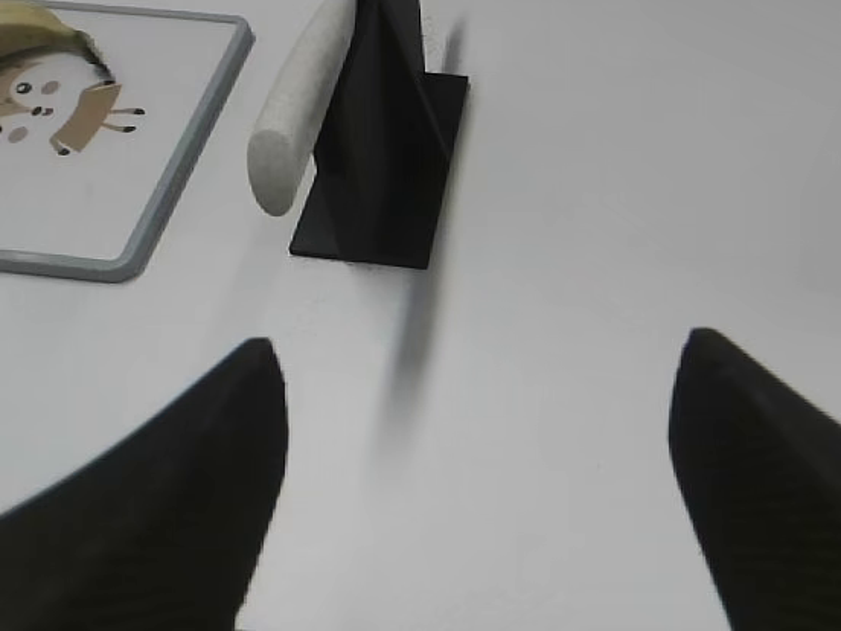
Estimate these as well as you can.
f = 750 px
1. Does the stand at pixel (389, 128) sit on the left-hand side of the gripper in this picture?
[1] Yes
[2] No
1
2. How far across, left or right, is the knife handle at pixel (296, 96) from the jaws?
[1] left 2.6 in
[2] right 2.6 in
1
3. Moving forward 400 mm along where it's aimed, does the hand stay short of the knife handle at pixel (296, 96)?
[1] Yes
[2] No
2
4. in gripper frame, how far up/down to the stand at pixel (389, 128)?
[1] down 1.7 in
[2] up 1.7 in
1
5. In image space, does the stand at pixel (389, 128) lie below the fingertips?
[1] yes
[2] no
2
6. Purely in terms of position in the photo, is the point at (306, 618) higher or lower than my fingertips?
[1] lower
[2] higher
1
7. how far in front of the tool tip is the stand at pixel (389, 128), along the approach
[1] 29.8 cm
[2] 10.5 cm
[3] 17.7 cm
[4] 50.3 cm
1
